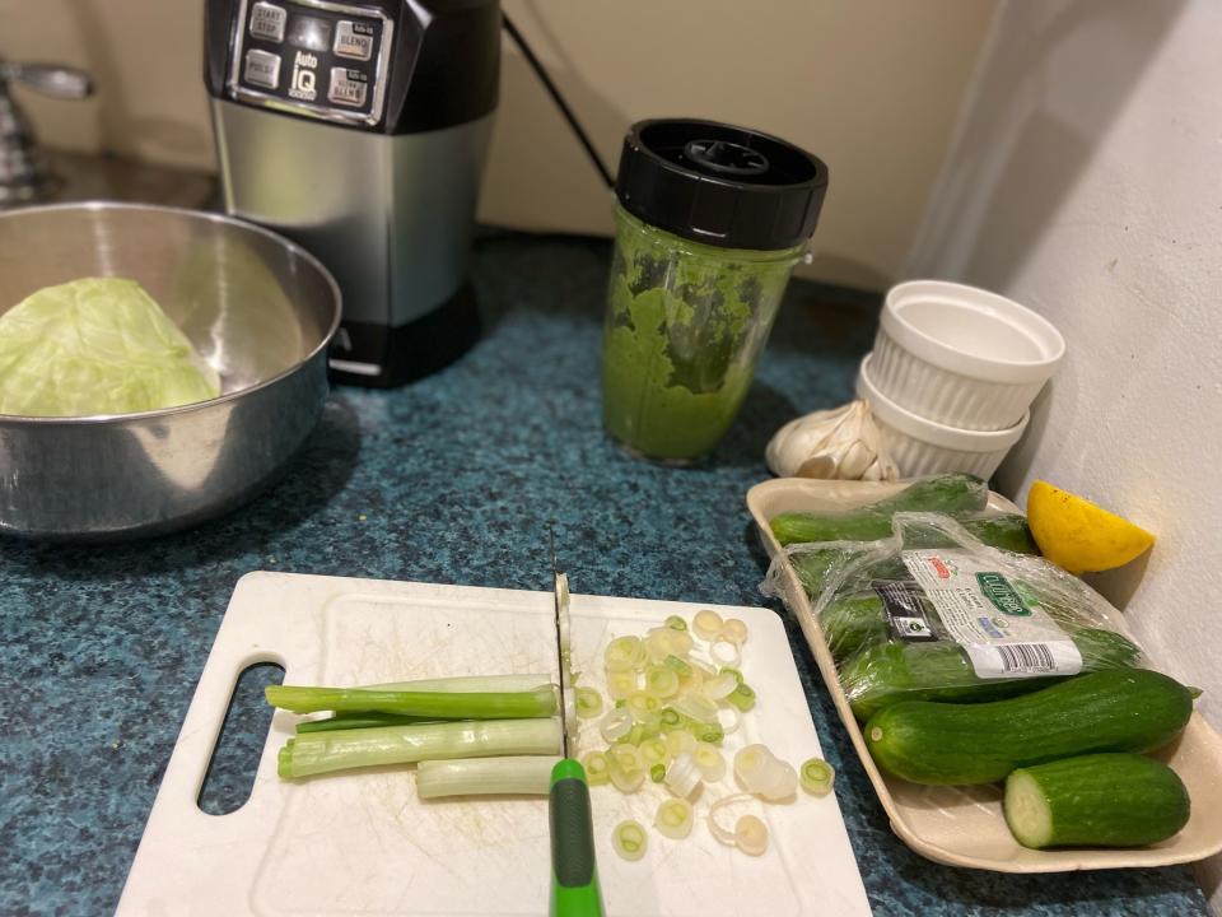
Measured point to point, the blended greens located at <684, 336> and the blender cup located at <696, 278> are four centimetres apart.
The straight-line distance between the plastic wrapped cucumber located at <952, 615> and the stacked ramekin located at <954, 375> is fourteen centimetres.
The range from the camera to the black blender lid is fifty-five centimetres.
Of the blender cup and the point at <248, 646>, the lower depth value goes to the point at <248, 646>.
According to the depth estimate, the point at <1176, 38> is sixty centimetres from the camera.
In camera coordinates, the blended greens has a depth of sixty-two centimetres.
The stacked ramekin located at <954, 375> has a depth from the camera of sixty-one centimetres.
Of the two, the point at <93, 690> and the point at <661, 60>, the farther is the point at <661, 60>.
